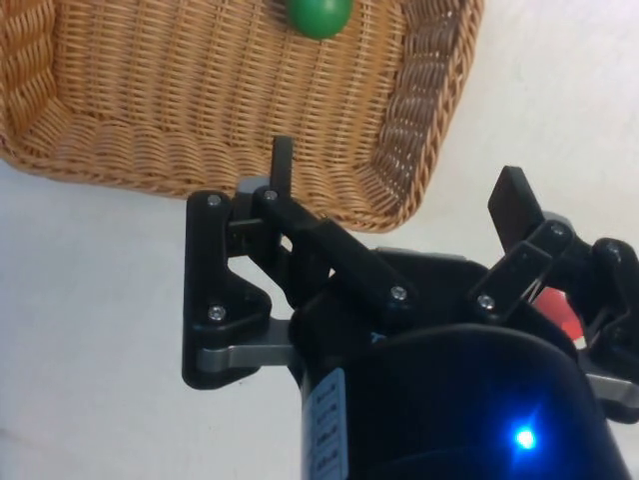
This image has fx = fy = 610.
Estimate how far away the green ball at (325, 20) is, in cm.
41.0
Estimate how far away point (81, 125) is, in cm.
42.9
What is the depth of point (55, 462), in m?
0.613
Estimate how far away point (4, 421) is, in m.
0.577
